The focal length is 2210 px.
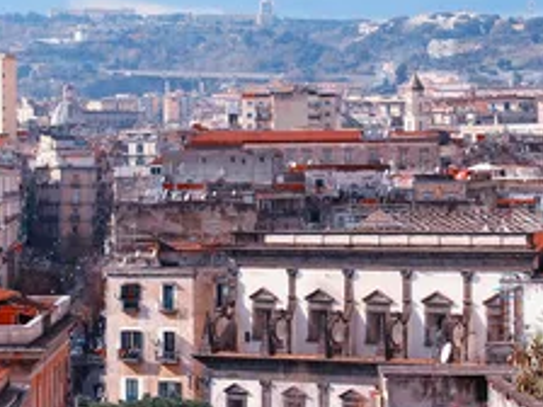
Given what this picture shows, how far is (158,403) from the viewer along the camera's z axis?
228 feet

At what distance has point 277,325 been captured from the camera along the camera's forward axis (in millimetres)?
72705

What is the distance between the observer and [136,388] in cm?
7690

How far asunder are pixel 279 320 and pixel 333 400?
3.95 metres

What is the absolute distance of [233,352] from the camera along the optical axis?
72.7m

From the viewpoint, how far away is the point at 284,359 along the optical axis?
70740 millimetres

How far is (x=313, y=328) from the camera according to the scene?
2852 inches

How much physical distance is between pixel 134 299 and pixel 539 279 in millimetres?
22691

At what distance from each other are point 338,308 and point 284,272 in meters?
2.28

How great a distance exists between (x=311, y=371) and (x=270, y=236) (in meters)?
6.61

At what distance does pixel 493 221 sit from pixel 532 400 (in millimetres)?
55667

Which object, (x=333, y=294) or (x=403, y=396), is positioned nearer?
(x=403, y=396)

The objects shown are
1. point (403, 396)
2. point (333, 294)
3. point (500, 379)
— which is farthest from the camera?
point (333, 294)

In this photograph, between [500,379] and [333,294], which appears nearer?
[500,379]

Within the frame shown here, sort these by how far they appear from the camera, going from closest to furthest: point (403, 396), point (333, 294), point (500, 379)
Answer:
1. point (500, 379)
2. point (403, 396)
3. point (333, 294)

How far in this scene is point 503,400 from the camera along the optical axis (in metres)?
23.6

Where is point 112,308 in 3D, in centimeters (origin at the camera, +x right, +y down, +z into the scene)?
(-555, 369, 7711)

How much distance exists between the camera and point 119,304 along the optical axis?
3031 inches

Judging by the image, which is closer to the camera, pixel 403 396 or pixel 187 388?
pixel 403 396

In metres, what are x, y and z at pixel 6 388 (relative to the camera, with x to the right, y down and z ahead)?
(-4.69, 3.27, 38.93)

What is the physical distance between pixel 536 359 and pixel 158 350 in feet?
170

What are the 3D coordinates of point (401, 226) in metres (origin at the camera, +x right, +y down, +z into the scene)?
(4.39, 0.78, 75.15)

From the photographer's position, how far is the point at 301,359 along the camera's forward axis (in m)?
70.4
